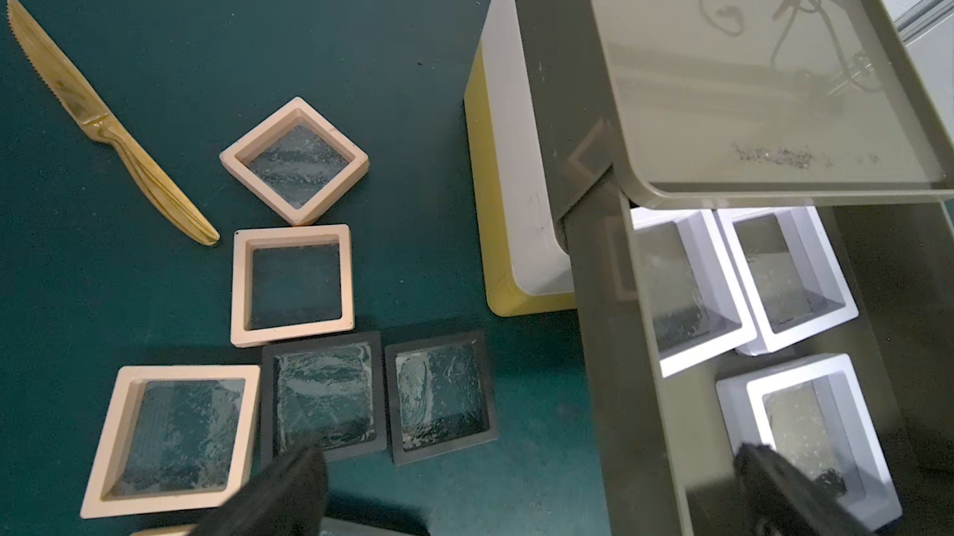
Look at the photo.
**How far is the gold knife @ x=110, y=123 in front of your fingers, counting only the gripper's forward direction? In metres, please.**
0.224

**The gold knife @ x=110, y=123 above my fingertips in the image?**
Yes.

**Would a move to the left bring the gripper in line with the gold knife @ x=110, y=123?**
Yes.

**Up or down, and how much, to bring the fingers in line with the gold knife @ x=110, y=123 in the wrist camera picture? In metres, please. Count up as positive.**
0.019

